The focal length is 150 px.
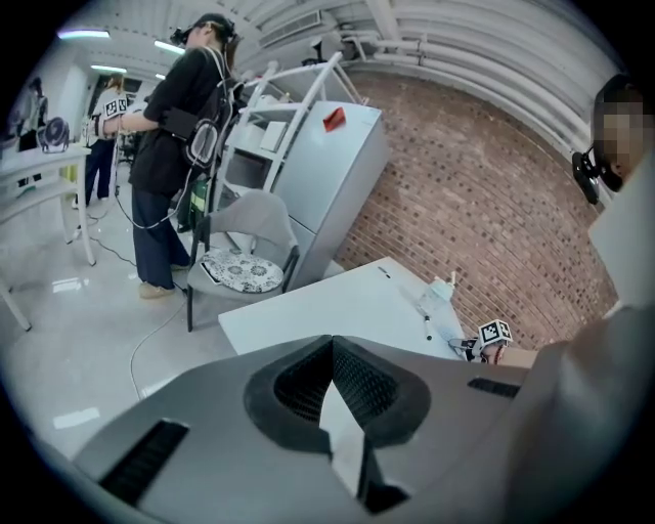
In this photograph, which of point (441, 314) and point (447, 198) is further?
point (447, 198)

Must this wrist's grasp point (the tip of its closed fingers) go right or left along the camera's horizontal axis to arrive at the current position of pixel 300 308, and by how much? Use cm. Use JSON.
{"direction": "left", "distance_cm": 6.8}

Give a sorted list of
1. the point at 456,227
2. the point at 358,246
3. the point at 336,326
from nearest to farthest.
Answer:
1. the point at 336,326
2. the point at 456,227
3. the point at 358,246

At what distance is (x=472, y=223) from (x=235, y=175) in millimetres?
2317

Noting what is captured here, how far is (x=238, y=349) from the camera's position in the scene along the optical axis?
6.89 inches

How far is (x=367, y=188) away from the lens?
1.189 meters

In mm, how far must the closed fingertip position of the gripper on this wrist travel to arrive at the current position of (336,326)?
214

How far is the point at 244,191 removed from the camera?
129.1cm

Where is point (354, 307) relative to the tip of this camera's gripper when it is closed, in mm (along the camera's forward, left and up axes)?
(286, -56, -72)

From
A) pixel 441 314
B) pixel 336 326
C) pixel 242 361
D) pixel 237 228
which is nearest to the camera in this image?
pixel 242 361

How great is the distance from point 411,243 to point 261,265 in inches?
46.05

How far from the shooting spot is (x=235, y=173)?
1438 millimetres

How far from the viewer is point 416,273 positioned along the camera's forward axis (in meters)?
1.244

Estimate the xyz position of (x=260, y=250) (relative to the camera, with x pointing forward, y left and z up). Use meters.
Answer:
(1.270, 0.601, 0.084)

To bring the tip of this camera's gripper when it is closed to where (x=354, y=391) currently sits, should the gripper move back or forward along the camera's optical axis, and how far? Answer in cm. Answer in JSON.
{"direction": "back", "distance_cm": 3.2}

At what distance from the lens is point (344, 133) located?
77.7 cm

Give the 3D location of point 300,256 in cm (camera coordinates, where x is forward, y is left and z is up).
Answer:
(106.0, 20.7, 2.5)

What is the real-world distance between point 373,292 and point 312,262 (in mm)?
757

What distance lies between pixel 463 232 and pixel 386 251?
66.8 centimetres

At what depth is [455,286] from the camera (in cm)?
108.4

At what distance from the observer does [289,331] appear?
9.61 inches

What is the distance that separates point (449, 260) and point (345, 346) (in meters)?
1.398

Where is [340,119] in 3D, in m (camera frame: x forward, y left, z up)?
(0.760, -0.062, 0.866)

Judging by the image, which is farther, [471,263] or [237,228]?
[471,263]

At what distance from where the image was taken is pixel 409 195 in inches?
46.72

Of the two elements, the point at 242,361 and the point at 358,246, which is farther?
the point at 358,246

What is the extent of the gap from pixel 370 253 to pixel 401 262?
29.2cm
